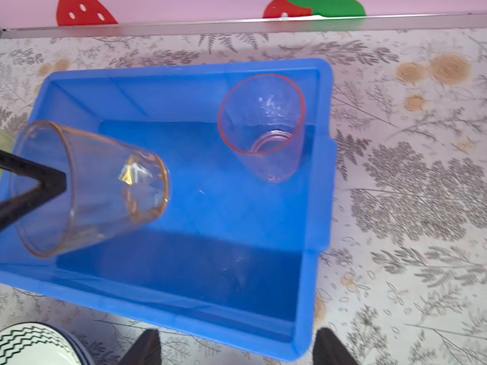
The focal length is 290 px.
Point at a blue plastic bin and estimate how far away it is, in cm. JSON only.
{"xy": [212, 274], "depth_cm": 33.0}
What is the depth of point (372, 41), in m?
0.371
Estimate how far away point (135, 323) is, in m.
0.346
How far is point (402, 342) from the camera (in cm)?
26.9
